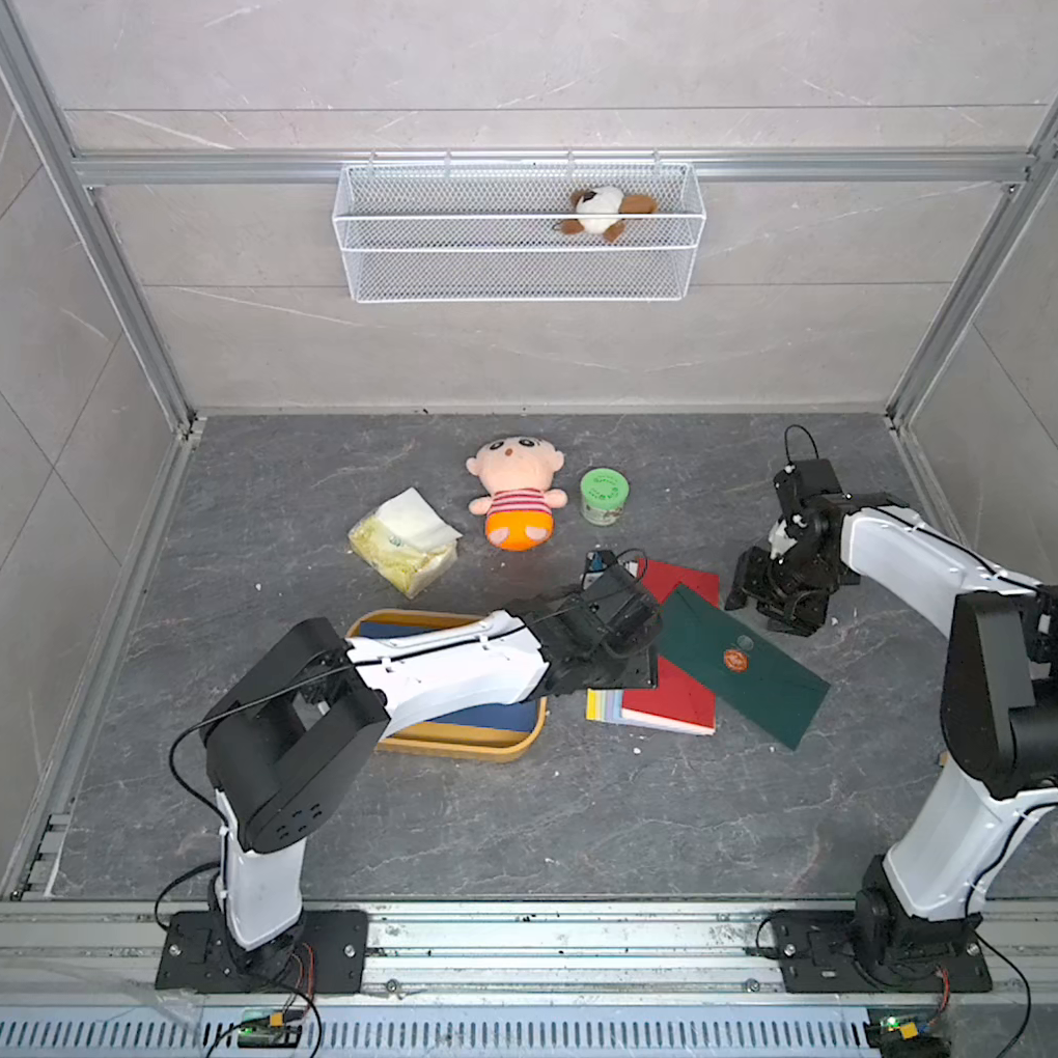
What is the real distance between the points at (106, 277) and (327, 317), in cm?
29.8
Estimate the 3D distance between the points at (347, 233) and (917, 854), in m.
0.850
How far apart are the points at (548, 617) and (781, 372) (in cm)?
73.7
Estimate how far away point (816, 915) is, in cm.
76.6
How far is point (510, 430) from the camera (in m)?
1.211
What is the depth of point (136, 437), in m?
1.128
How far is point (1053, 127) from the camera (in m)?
0.893
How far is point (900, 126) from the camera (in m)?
0.915
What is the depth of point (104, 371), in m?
1.048
